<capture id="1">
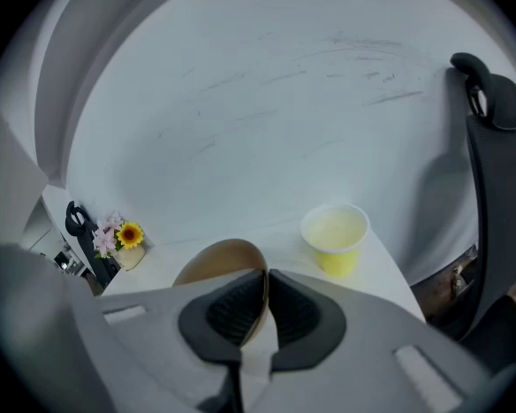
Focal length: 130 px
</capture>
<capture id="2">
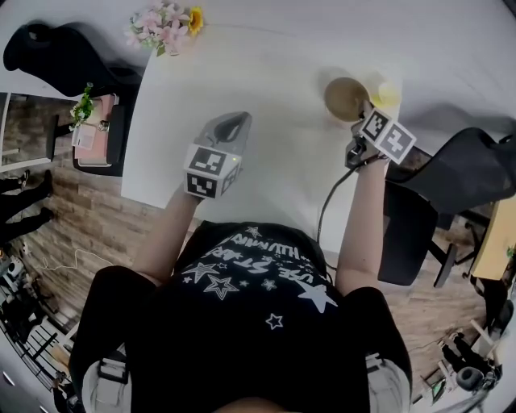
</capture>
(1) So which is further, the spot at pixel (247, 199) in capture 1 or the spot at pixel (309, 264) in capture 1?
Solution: I think the spot at pixel (247, 199) in capture 1.
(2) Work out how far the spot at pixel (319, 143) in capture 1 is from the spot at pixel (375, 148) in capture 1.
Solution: Just about 0.109 m.
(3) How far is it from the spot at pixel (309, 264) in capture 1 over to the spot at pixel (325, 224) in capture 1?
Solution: It comes to 0.063 m.
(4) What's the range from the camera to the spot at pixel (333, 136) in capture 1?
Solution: About 0.184 m from the camera.
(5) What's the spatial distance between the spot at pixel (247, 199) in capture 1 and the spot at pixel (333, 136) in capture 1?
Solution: I'd say 0.193 m.
